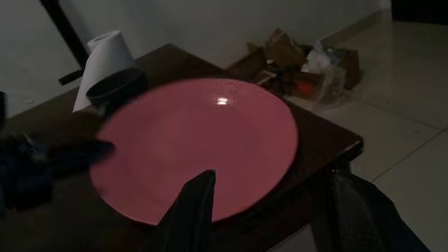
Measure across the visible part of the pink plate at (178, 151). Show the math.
Physical size ~ 19.9 cm
Opposite edges: (109, 156), (297, 143)
Apparent size = sqrt((297 - 109)**2 + (156 - 143)**2) = 188 px
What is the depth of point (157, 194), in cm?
31.2
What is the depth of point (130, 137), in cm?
37.6
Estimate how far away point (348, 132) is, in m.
0.324
